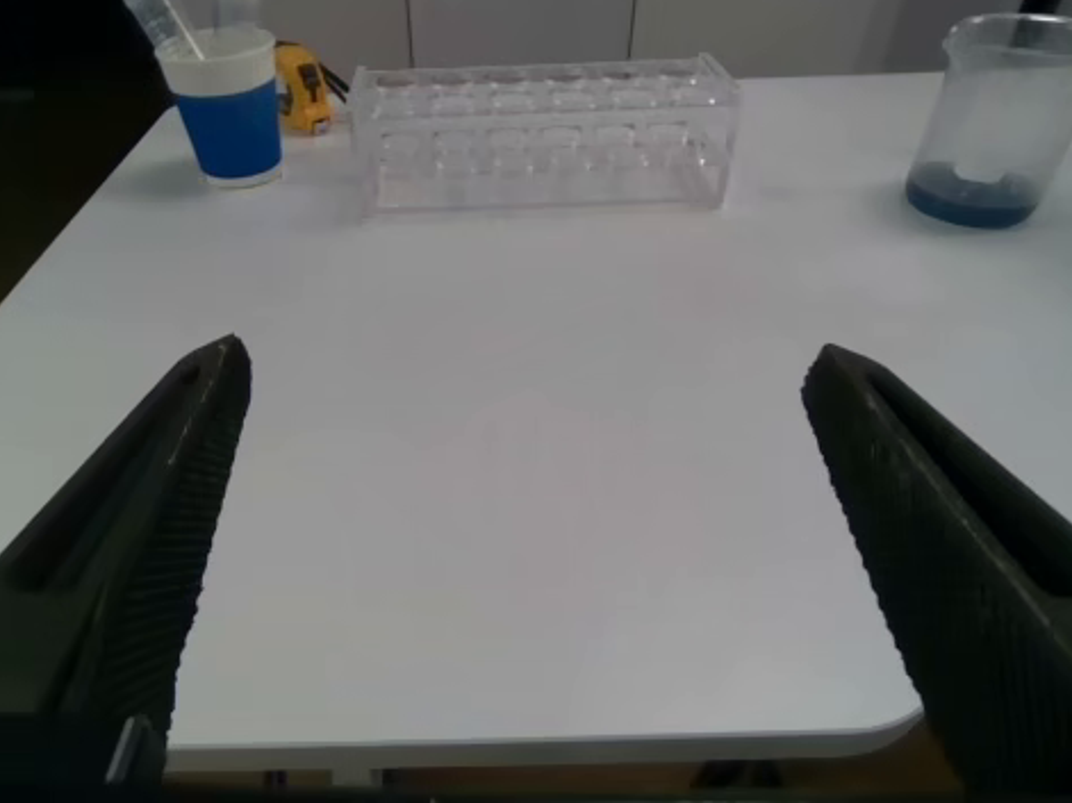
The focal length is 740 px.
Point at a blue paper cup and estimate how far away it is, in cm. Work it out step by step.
Position in the image: (221, 85)
Opposite edges: (184, 125), (274, 91)
Size in the image = sqrt((274 - 184)**2 + (125 - 91)**2) = 96 px
Physical size ~ 6.4 cm
Distance from the camera = focal length * physical size / size in the image = 740 * 6.4 / 96 = 49.3 cm
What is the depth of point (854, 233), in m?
0.445
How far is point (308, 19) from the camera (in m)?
1.253
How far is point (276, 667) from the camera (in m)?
0.243
